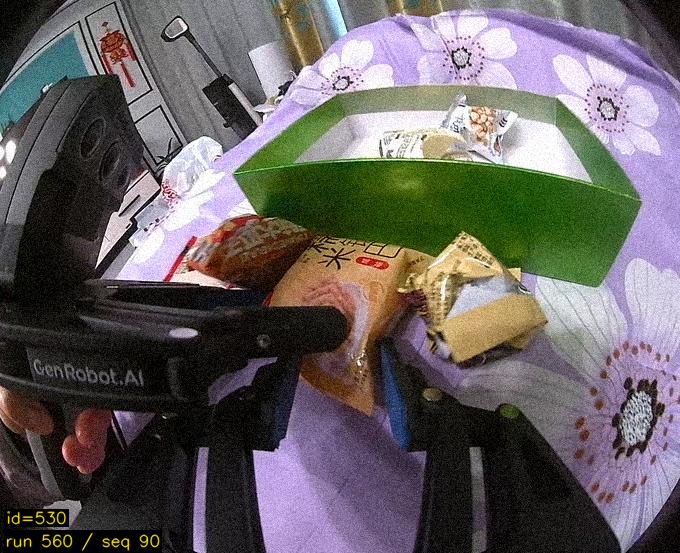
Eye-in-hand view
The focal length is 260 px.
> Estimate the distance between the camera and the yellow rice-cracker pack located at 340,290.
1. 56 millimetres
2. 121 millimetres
2.
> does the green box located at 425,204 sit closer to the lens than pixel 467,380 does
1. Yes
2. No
2.
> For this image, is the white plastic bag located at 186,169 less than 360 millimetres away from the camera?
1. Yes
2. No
2.
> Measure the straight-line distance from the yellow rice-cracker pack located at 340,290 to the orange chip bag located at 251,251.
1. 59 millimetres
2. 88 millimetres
1.
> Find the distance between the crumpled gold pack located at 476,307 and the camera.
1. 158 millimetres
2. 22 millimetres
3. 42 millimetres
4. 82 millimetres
4.
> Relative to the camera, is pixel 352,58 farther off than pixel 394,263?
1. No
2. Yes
2.
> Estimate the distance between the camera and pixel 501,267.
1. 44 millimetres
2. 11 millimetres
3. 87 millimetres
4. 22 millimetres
3.
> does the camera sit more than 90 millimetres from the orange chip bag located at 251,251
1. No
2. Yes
2.
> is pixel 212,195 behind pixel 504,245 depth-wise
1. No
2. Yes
2.
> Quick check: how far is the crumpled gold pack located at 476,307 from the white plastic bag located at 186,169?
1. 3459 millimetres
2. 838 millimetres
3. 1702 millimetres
2.
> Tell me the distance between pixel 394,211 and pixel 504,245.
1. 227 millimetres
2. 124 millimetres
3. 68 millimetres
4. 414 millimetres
3.
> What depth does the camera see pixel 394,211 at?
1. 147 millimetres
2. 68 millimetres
1.
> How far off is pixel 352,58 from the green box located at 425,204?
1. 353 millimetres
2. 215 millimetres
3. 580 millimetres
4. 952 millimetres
3.
